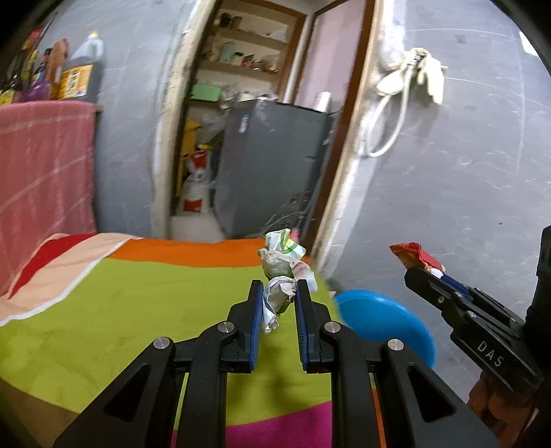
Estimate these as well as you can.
[request] Distance of the grey cabinet at (x=271, y=165) from the lens? Tell me briefly.
[reply] Roughly 1079 mm from the viewpoint.
[request] What is the distance between the camera and the red wrapper at (x=414, y=255)? Tell me briefly.
[reply] Its depth is about 133 mm.
[request] Estimate how far the red wrapper at (x=414, y=255) lies from the striped bedspread at (x=137, y=303) in the physical scene. Tell me briefly.
[reply] About 273 mm apart.
[request] What's the distance between the grey cabinet at (x=271, y=165) and the point at (x=339, y=148)? Tell me briefly.
[reply] About 381 mm, straight-line.
[request] Which object lies further away from the lens, the point at (x=277, y=268) or the point at (x=184, y=99)? Tell me briefly.
[reply] Looks like the point at (x=184, y=99).
[request] What's the range from the camera to the point at (x=303, y=87)? Tell me briefly.
[reply] Its depth is about 1427 mm.
[request] Is the distance from the camera to the striped bedspread at (x=137, y=303) smaller than the distance from the camera to the point at (x=339, y=148)?
[reply] Yes.
